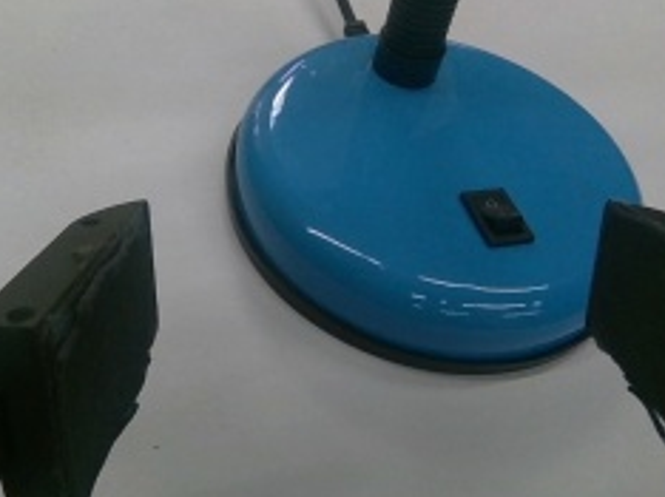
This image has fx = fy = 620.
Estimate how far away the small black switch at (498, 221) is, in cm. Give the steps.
Physical size ≈ 1.9 cm
Edges: (481, 192), (512, 243)
Size in the image = √((512 - 481)² + (243 - 192)²) = 60 px
Depth = focal length × physical size / size in the image = 620 × 1.9 / 60 = 19.6 cm
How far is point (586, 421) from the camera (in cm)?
17.5
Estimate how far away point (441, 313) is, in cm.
16.9
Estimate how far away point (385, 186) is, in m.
0.190
